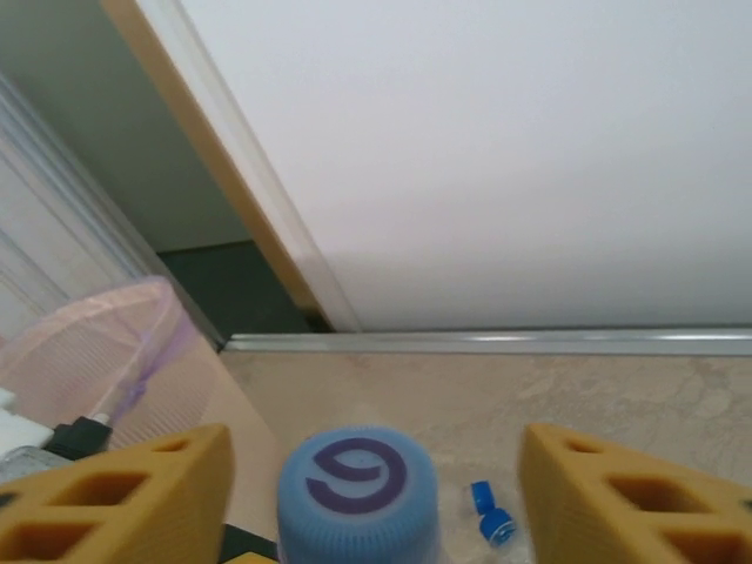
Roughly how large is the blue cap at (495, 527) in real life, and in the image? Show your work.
True size: about 3.1 cm
Endpoints: (483, 535), (511, 518)
Size in pixels = sqrt((511 - 483)^2 + (535 - 518)^2) = 33 px
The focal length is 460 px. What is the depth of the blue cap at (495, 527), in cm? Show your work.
Depth = focal length * true size / size in pixels = 460 * 3.1 / 33 = 43.2 cm
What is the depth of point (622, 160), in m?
0.502
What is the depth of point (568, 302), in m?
0.660
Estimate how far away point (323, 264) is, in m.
0.797
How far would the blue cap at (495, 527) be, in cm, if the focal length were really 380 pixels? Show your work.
Depth = focal length * true size / size in pixels = 380 * 3.1 / 33 = 35.7 cm
